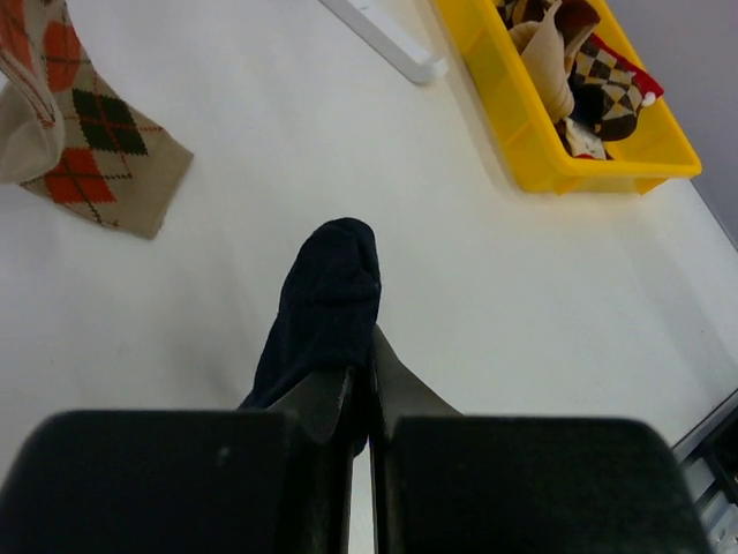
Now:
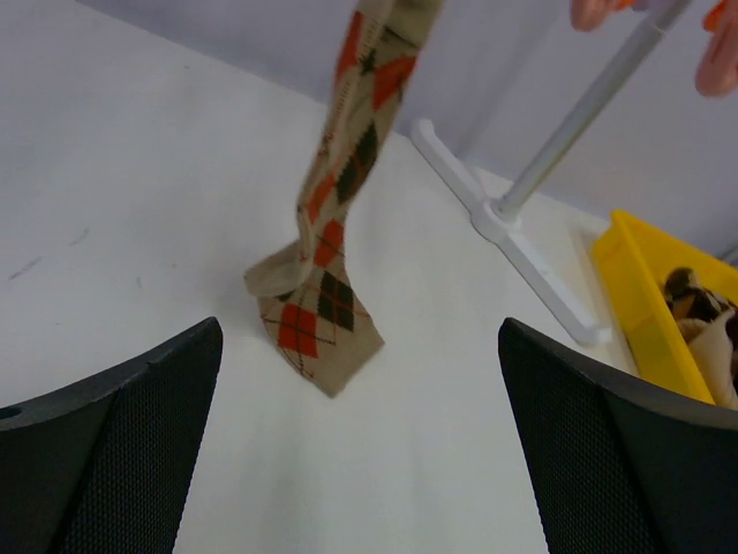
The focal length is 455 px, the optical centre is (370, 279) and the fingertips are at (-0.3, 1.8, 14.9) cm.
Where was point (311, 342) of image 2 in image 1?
[99, 184]
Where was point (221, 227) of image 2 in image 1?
out of view
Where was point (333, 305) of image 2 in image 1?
[107, 129]
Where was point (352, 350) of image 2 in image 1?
[156, 176]
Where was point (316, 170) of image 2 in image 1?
out of view
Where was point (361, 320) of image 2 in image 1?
[152, 136]
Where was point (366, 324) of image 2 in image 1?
[161, 140]
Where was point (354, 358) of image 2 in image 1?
[162, 185]
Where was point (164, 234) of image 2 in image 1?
out of view
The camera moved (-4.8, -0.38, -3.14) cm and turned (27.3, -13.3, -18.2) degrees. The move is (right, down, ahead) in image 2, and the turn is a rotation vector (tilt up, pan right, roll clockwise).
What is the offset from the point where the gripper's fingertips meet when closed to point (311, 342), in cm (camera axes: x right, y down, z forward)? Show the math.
Same point in image 1: (99, 184)
Lens distortion: small
Without the rotation = (99, 184) rotated by (-27.3, 13.3, 18.2) degrees = (235, 344)
Disparity in x = 235 - 311 = -76 px
Pixels from centre = 235 - 370 = -135 px
Depth = (focal length * move right - pixels from centre * move ahead) / disparity = (455 * (-4.8) - (-135) * (-3.14)) / (-76) = (-2184 - 423.9) / (-76) = -2607.9 / (-76) = 34.3 cm
Right of the camera = (x - centre x) * depth / focal length = (311 - 370) * 34.3 / 455 = -4.4 cm
Down from the camera = (y - centre y) * depth / focal length = (342 - 279) * 34.3 / 455 = 4.7 cm
From the fingertips = (right, down, depth) - fingertips = (-4.4, 4.7, 34.3) - (-0.3, 1.8, 14.9) = (-4.1, 2.9, 19.4) cm
If I closed now, would that point be between the fingertips? no
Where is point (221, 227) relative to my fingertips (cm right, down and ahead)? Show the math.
Same point in image 1: out of view, so can't triangulate
Depth: about 37.4 cm
Right of the camera = (x - centre x) * depth / focal length = (221 - 370) * 37.4 / 455 = -12.2 cm
Down from the camera = (y - centre y) * depth / focal length = (227 - 279) * 37.4 / 455 = -4.3 cm
From the fingertips = (right, down, depth) - fingertips = (-12.2, -4.3, 37.4) - (-0.3, 1.8, 14.9) = (-11.9, -6.1, 22.5) cm
If I closed now, would that point be between the fingertips? no
